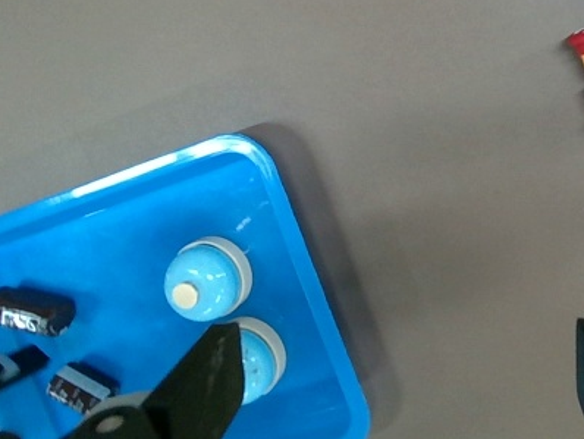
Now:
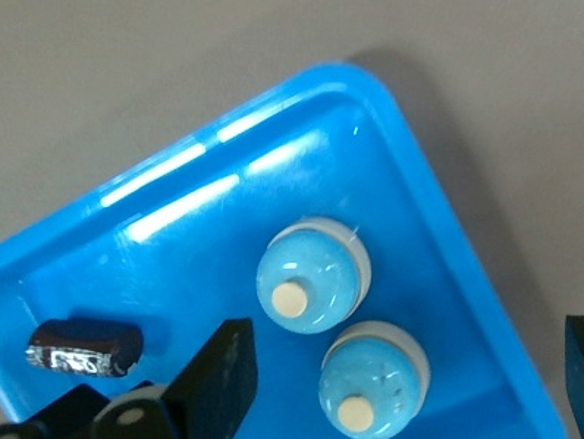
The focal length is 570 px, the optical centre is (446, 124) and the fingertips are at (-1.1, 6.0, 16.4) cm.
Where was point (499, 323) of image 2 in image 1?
[330, 332]
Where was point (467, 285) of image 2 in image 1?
[313, 305]
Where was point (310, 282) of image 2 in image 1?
[201, 285]
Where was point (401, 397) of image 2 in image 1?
[257, 374]
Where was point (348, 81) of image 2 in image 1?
[246, 147]
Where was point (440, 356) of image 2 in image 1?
[294, 349]
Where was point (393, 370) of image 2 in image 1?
[255, 355]
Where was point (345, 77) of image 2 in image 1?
[244, 143]
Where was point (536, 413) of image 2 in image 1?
[350, 399]
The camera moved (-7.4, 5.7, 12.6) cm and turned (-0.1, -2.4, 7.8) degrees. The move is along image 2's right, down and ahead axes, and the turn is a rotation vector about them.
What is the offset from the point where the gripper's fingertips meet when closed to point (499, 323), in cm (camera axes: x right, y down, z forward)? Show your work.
In image 1: (330, 332)
Lens distortion: small
Without the rotation = (330, 332) rotated by (0.1, 2.4, -7.8) degrees = (384, 342)
Shift in x = 384 - 499 = -115 px
Pixels from centre = 384 - 446 = -62 px
Depth = (focal length * move right - pixels from centre * move ahead) / shift = (570 * (-7.4) - (-62) * 12.6) / (-115) = (-4218 - (-781.2)) / (-115) = -3436.8 / (-115) = 29.9 cm
Right of the camera = (x - centre x) * depth / focal length = (499 - 446) * 29.9 / 570 = 2.8 cm
Down from the camera = (y - centre y) * depth / focal length = (323 - 124) * 29.9 / 570 = 10.4 cm
Offset = (right, down, depth) - fingertips = (2.8, 10.4, 29.9) - (-1.1, 6.0, 16.4) = (3.9, 4.4, 13.5) cm
Would closing now pinch that exact spot? no
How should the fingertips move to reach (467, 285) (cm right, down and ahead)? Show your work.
In image 1: (313, 305)
Lens distortion: small
Without the rotation = (313, 305) rotated by (0.1, 2.4, -7.8) degrees = (363, 317)
Shift in x = 363 - 467 = -104 px
Pixels from centre = 363 - 446 = -83 px
Depth = (focal length * move right - pixels from centre * move ahead) / shift = (570 * (-7.4) - (-83) * 12.6) / (-104) = (-4218 - (-1045.8)) / (-104) = -3172.2 / (-104) = 30.5 cm
Right of the camera = (x - centre x) * depth / focal length = (467 - 446) * 30.5 / 570 = 1.1 cm
Down from the camera = (y - centre y) * depth / focal length = (285 - 124) * 30.5 / 570 = 8.6 cm
Offset = (right, down, depth) - fingertips = (1.1, 8.6, 30.5) - (-1.1, 6.0, 16.4) = (2.2, 2.6, 14.1) cm
Would closing now pinch that exact spot? no
